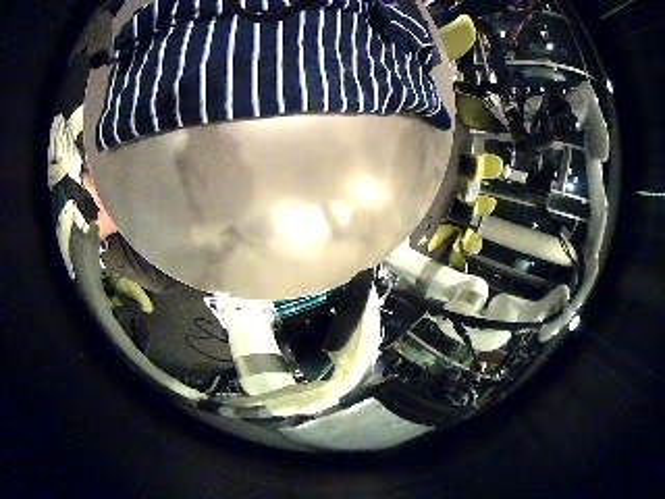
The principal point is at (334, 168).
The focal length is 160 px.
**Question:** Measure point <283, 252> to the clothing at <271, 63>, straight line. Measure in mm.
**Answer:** 252 mm

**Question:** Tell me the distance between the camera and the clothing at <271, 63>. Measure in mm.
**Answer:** 154 mm

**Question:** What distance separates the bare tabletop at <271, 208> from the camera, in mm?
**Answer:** 190 mm

